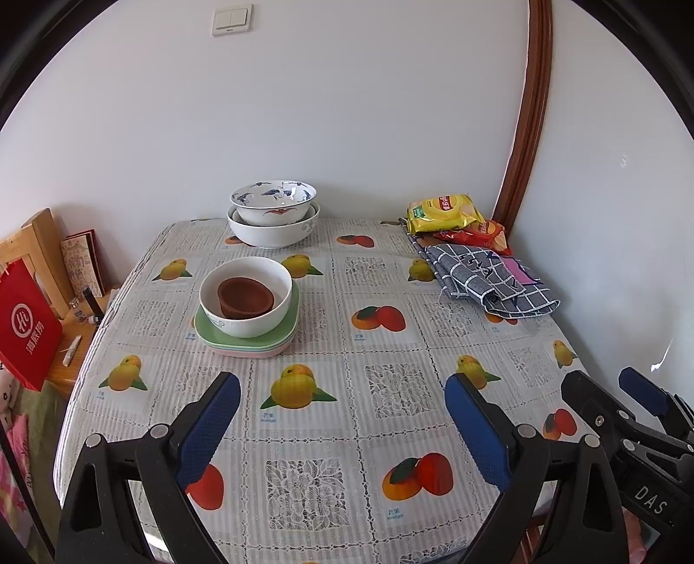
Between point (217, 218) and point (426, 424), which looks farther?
point (217, 218)

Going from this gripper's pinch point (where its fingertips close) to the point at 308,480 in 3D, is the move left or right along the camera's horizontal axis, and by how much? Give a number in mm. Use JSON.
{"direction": "left", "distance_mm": 34}

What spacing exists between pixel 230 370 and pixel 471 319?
385 mm

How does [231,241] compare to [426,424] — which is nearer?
[426,424]

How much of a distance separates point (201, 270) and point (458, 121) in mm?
711

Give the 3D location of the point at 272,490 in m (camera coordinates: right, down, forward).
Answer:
(-0.070, 0.187, 0.210)

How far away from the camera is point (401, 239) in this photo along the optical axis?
616 millimetres

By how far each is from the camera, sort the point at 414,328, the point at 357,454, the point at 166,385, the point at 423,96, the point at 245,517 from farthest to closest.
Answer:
the point at 423,96 > the point at 414,328 > the point at 166,385 > the point at 357,454 > the point at 245,517

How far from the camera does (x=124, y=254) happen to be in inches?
23.76

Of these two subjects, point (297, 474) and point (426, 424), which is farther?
point (426, 424)

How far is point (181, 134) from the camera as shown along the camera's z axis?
0.456 metres

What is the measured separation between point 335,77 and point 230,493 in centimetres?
74.3

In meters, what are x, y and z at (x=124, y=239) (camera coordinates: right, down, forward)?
(-0.645, -0.184, 0.576)

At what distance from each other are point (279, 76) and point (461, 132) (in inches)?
18.86

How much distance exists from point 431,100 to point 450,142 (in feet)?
0.427

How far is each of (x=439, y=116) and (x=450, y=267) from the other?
1.374 ft

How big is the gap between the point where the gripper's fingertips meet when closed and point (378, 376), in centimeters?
21.3

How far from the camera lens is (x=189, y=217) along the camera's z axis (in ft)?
1.955

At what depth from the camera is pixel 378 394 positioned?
30.8cm

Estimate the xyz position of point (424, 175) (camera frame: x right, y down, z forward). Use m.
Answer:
(0.219, -0.340, 0.634)

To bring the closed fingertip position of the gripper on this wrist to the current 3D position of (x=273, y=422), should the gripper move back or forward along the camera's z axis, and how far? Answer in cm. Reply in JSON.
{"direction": "forward", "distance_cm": 13.7}

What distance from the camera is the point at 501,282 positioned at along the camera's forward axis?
1.576ft

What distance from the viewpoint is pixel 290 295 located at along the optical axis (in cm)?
32.4

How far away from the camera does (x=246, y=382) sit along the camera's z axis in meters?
0.302

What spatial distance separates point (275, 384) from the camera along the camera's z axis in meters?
0.306

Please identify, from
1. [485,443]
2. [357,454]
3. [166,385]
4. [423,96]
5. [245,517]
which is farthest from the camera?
[423,96]

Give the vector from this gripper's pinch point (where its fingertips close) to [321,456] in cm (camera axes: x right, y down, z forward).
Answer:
(-2.2, 12.6, 11.5)
